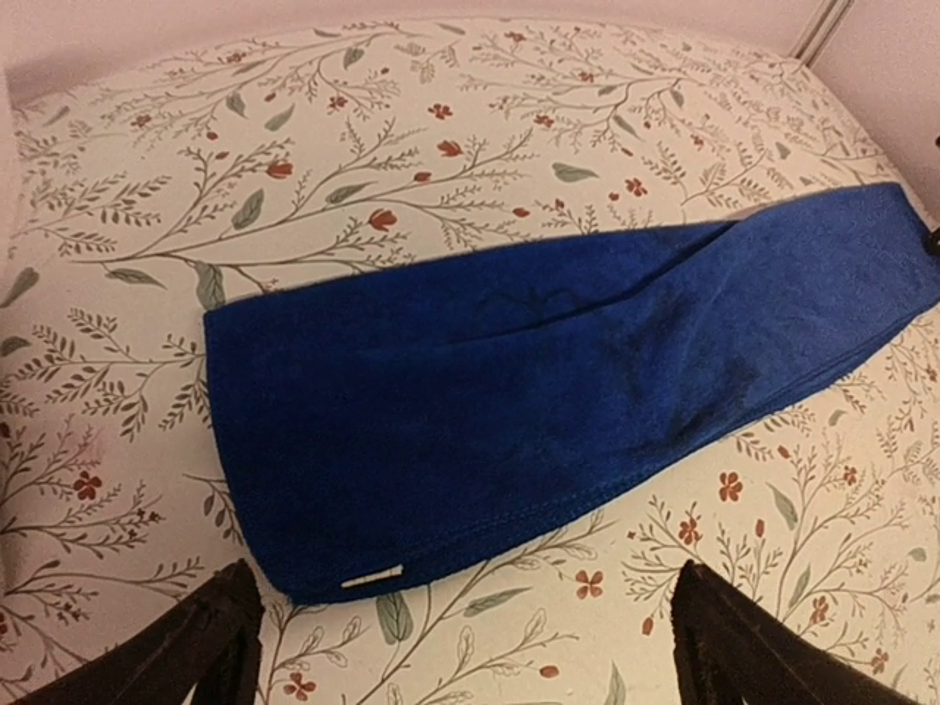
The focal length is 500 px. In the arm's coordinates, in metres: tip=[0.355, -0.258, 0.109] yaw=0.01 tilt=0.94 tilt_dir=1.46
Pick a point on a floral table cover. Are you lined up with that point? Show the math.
Floral table cover: at (200, 179)
Going straight down, the gripper lands at: (422, 594)
Offset right in the picture ≈ -0.144 m
Offset up in the picture ≈ 0.210 m
Picture right, in the arm's axes = (cos(yaw), sin(yaw)) = (cos(0.01), sin(0.01)) = (1.000, 0.010)
Picture up, in the arm's axes = (-sin(yaw), cos(yaw)) = (-0.010, 1.000)
Move = offset right · picture right + offset up · picture up = -0.144 · (1.000, 0.010) + 0.210 · (-0.010, 1.000) = (-0.146, 0.209) m
New position = tip + move = (0.355, -0.258) + (-0.146, 0.209) = (0.209, -0.049) m
Length of the move = √((-0.146)² + 0.209²) = 0.255 m
Lined up (within 0.02 m)? 0.255 ≥ 0.02, so no
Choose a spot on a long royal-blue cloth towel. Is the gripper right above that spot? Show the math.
Long royal-blue cloth towel: at (419, 417)
Going straight down, the gripper lands at: (422, 594)
Offset right in the picture ≈ -0.004 m
Offset up in the picture ≈ 0.075 m
Picture right, in the arm's axes = (cos(yaw), sin(yaw)) = (cos(0.01), sin(0.01)) = (1.000, 0.010)
Picture up, in the arm's axes = (-sin(yaw), cos(yaw)) = (-0.010, 1.000)
Move = offset right · picture right + offset up · picture up = -0.004 · (1.000, 0.010) + 0.075 · (-0.010, 1.000) = (-0.005, 0.075) m
New position = tip + move = (0.355, -0.258) + (-0.005, 0.075) = (0.350, -0.183) m
Length of the move = √((-0.005)² + 0.075²) = 0.075 m
Lined up (within 0.02 m)? 0.075 ≥ 0.02, so no
